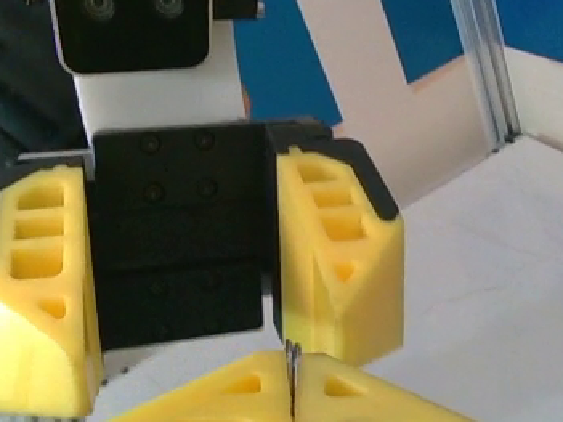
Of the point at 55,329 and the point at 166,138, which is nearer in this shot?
the point at 55,329

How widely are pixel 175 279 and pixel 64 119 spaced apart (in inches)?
3.49

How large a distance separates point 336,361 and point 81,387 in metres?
0.054

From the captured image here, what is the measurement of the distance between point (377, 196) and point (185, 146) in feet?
0.195

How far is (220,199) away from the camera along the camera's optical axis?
7.53 inches

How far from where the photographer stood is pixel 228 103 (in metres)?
0.188

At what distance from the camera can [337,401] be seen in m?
0.077

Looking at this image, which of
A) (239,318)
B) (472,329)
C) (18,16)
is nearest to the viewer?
(239,318)

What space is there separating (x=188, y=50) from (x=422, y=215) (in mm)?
707

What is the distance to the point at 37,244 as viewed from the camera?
0.449ft

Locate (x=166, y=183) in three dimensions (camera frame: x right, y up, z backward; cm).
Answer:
(-3.4, 0.8, -18.6)

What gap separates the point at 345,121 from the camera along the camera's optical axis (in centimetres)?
86.2

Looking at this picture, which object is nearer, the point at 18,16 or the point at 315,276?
the point at 315,276

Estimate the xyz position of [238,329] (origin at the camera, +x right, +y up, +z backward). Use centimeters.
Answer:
(-1.4, -3.7, -20.4)

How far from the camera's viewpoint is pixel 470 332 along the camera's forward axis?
0.667m

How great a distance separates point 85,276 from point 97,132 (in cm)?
6.4

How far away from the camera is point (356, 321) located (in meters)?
0.130

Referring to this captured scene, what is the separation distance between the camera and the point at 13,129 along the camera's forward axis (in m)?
0.243

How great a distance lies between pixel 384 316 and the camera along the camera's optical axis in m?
0.139

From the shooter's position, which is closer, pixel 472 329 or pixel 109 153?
pixel 109 153

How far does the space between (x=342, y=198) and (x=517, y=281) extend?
593 millimetres

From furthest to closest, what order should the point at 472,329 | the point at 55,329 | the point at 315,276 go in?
1. the point at 472,329
2. the point at 315,276
3. the point at 55,329

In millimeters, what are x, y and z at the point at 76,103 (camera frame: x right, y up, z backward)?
(-79, 42, -241)
